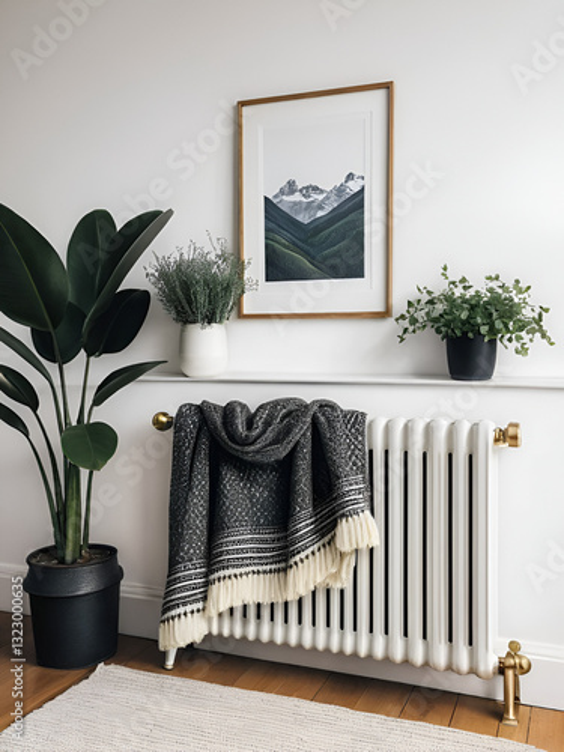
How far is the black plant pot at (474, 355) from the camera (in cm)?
198.7
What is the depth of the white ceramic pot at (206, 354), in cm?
229.1
